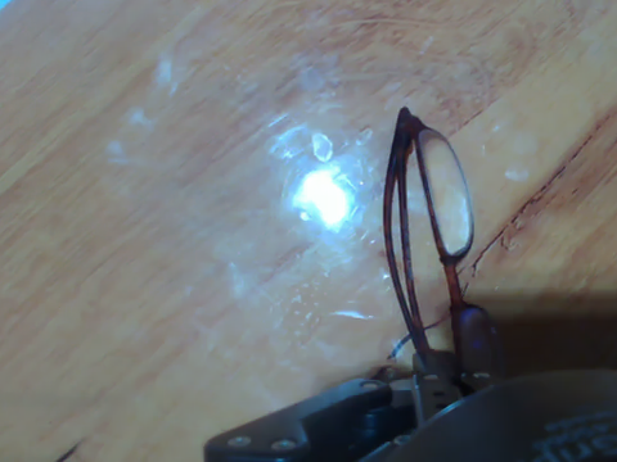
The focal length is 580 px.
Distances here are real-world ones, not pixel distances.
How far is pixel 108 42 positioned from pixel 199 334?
0.425 ft

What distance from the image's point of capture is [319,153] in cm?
23.9

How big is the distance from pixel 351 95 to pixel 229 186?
63 millimetres

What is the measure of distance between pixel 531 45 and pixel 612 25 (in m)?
0.032

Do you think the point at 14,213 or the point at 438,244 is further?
the point at 14,213

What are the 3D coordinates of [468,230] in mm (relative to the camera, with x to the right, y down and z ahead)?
(64, 0, 231)

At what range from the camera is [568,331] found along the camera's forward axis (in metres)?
0.224

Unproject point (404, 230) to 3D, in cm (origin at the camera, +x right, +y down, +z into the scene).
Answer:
(3.9, 0.0, 23.4)

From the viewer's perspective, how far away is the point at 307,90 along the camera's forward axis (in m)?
0.241

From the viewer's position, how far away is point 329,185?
0.782 ft

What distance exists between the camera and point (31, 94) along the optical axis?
0.841ft

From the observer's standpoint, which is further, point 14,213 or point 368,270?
point 14,213

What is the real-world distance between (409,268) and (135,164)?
0.123 meters

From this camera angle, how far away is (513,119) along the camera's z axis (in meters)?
0.230

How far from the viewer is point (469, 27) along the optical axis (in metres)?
0.233

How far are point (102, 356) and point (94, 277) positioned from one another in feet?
0.108

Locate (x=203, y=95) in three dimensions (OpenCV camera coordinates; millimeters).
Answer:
(-44, -57, 247)

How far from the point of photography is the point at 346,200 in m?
0.237

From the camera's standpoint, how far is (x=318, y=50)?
0.790 feet

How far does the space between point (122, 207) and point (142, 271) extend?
2.8cm
